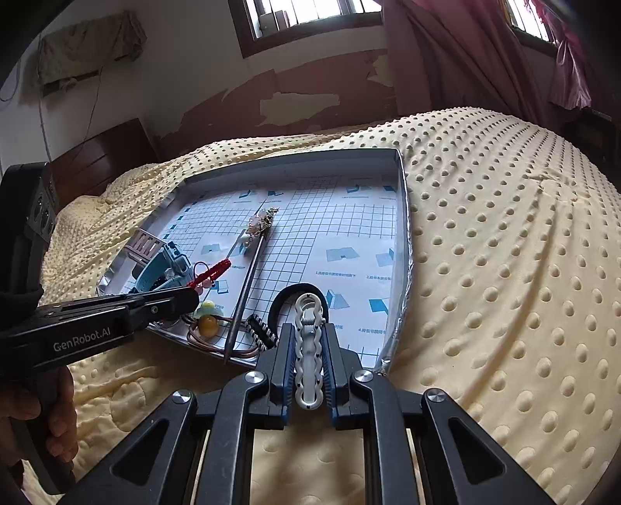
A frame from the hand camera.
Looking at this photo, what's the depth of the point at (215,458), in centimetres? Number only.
4.2
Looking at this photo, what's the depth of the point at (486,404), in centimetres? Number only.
7.8
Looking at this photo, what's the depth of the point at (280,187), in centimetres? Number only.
29.6
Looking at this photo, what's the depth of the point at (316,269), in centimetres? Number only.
19.2
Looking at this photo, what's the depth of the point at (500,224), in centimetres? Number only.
14.6
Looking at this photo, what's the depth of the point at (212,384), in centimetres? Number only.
14.0
